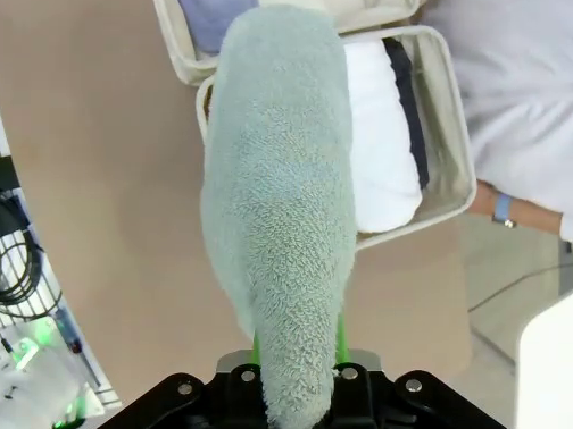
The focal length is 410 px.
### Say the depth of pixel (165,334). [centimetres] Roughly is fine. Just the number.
57

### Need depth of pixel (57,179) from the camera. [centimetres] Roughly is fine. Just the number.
50

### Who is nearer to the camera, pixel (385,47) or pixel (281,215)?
pixel (281,215)

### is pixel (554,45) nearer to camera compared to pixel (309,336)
no

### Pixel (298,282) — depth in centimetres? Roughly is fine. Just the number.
11

